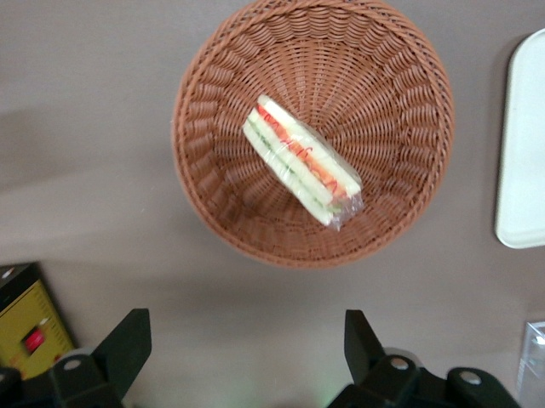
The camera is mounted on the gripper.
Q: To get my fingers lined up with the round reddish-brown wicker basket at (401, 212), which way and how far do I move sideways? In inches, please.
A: It's 6.3 inches right.
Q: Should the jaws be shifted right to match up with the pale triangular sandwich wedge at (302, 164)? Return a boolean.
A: True
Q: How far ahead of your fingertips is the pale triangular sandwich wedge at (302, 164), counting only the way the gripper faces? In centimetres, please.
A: Around 16.0 centimetres forward.
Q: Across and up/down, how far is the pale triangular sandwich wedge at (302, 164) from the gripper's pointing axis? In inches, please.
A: You'd move 1.5 inches right and 2.7 inches up.
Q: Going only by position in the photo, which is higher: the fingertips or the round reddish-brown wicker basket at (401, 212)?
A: In the photo, the round reddish-brown wicker basket at (401, 212) appears higher than the fingertips.
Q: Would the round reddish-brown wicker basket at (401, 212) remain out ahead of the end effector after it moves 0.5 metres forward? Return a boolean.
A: False
